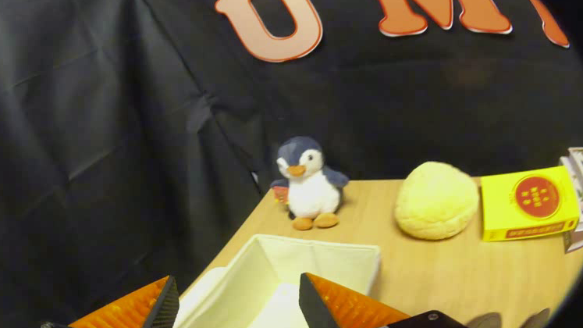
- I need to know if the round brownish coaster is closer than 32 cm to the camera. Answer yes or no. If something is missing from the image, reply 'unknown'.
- unknown
- So how far away from us is the spot at pixel [374, 98] in this picture? Roughly is fine. Answer in a sentence.
- It's 65 cm away.
- Locate the round yellow cushion with one point. If something is missing from the image, reply 'unknown'.
- [436, 200]
- need distance the cream fabric storage box at [267, 321] to the spot at pixel [24, 191]
Roughly is fine. Answer in a sentence. If something is missing from the image, reply 'unknown'.
- I'd say 74 cm.
- Locate a plush penguin with one point. If something is missing from the image, reply 'unknown'.
- [310, 184]
